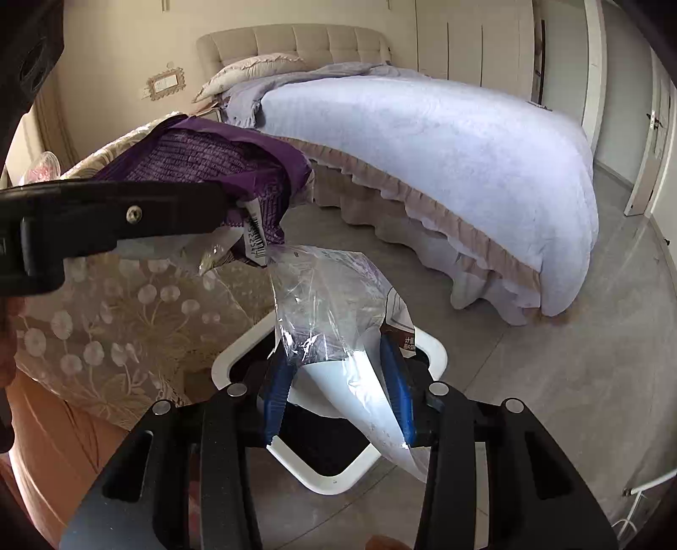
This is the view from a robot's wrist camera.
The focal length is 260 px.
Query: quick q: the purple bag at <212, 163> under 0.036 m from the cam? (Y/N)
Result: N.
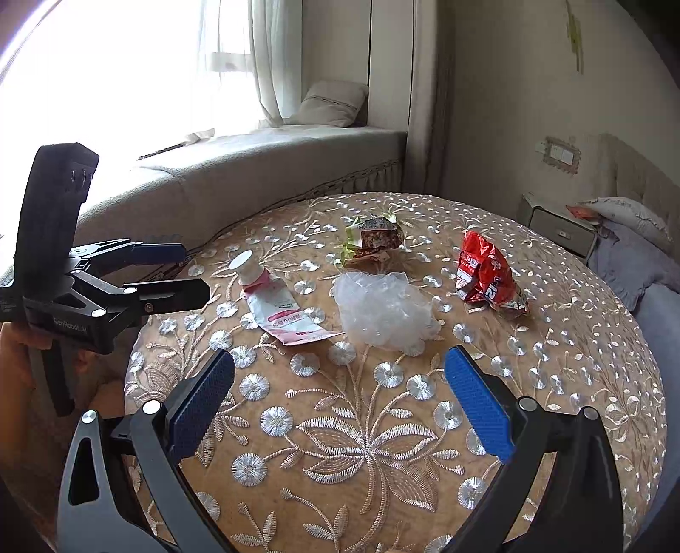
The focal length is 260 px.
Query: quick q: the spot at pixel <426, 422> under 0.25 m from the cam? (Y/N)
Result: Y.
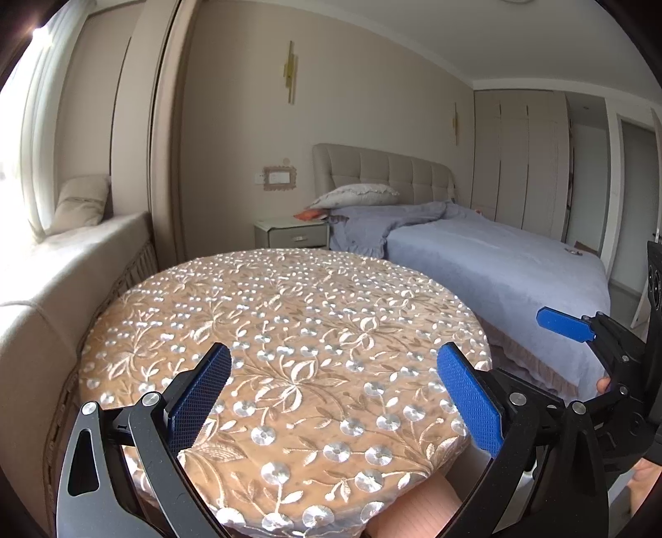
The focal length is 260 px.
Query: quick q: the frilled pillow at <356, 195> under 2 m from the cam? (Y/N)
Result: Y.
